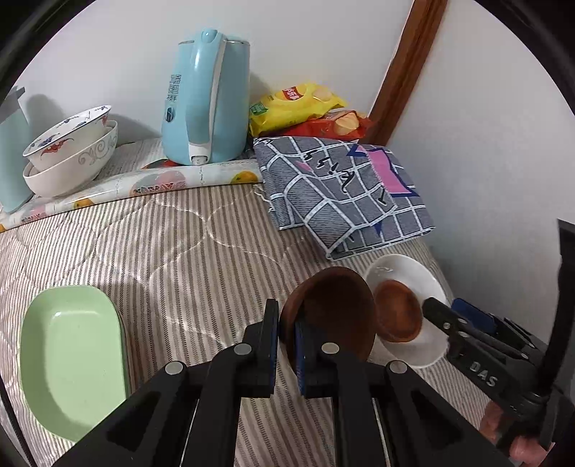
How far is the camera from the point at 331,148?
29.6 centimetres

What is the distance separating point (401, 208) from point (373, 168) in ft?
0.26

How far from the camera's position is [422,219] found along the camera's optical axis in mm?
312

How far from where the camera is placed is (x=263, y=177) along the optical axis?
11.14 inches

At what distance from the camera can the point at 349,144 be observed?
1.002 feet

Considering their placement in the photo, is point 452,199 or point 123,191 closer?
point 123,191

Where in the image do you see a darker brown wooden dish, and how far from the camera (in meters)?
(334, 308), 0.133 meters

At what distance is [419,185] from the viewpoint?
451 millimetres

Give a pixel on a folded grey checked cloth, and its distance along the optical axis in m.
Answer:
(341, 194), 0.288 m

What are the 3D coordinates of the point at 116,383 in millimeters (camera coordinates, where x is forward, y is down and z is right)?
(124, 117, -147)

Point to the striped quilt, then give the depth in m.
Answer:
(161, 244), 0.227 m

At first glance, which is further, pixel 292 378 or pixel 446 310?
pixel 292 378

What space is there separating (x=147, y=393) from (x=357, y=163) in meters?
0.35

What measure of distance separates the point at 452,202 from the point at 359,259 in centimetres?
30.8

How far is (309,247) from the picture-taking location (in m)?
0.27

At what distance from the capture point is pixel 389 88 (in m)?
0.40

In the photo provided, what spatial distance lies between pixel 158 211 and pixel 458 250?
22.20 inches

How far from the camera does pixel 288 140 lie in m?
0.28

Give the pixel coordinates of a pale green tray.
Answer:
(68, 359)

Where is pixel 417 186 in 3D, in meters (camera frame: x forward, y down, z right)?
(0.457, -0.155, 0.327)

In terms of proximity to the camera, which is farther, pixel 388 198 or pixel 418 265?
pixel 388 198

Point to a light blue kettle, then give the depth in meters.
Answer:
(204, 96), 0.183 meters
